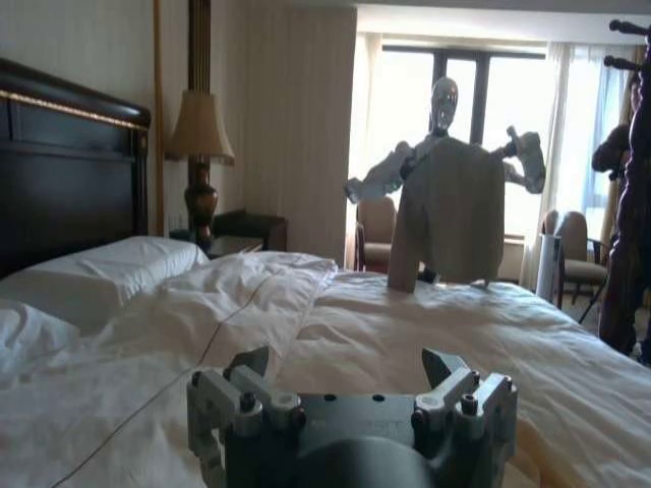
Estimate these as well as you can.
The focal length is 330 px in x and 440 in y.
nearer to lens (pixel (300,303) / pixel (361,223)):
pixel (300,303)
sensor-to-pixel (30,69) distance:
1.19 m
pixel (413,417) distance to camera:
0.12 m
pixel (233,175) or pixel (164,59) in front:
pixel (164,59)
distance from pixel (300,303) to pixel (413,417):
1.03 m
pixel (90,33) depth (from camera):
1.50 m
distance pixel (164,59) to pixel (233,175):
1.26 m
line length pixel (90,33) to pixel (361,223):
2.86 m
